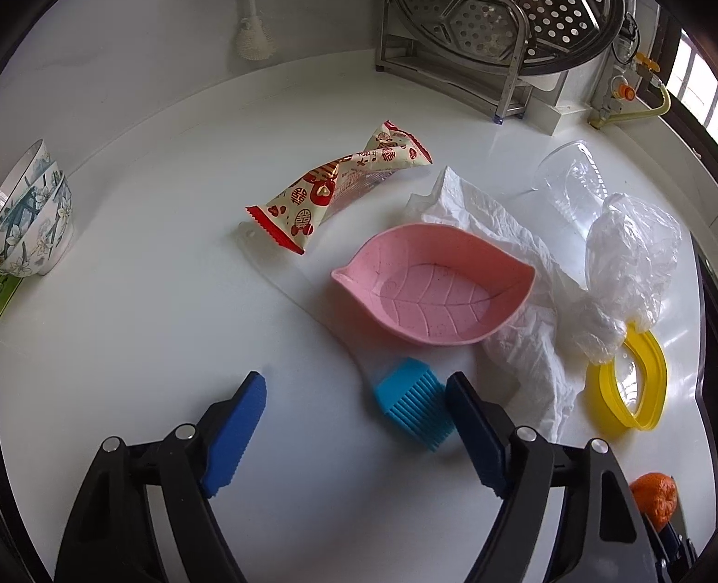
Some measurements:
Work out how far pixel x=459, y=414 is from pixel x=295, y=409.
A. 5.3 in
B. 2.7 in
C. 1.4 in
B.
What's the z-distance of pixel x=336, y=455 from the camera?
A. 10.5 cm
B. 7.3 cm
A.
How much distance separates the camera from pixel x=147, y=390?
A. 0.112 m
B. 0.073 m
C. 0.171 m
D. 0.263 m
A.
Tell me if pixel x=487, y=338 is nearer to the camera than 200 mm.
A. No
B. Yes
B.
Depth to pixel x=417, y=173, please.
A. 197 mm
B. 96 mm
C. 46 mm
A.
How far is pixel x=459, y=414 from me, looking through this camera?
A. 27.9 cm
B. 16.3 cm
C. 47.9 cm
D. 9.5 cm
D.
